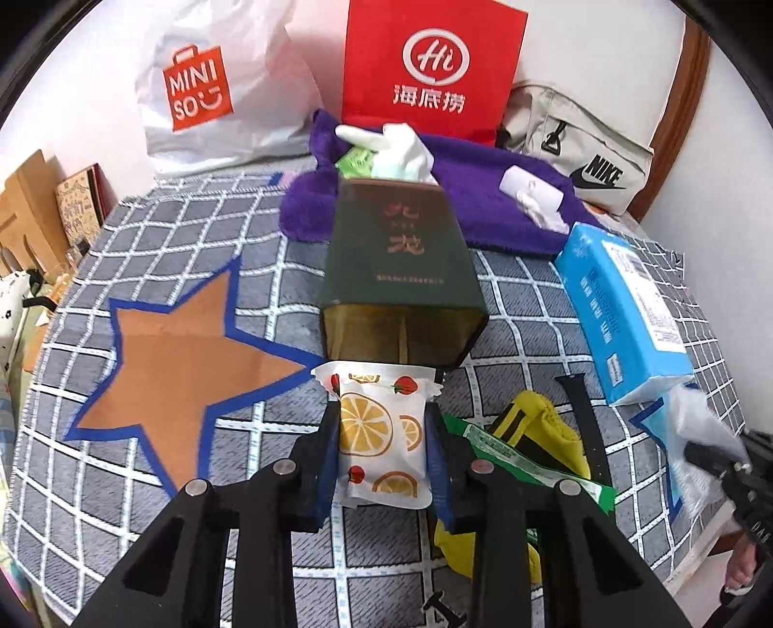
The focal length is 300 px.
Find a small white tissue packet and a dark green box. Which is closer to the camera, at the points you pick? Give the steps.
Small white tissue packet: at (382, 450), depth ≈ 10.4 cm
Dark green box: at (401, 291), depth ≈ 13.0 cm
Compare the depths: 10.4 < 13.0
Answer: small white tissue packet
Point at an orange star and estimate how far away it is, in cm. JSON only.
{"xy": [186, 367], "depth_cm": 15.7}
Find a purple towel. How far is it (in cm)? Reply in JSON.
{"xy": [468, 171], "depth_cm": 34.6}
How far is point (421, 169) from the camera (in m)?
0.261
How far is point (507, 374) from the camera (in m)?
0.183
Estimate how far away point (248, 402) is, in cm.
15.3
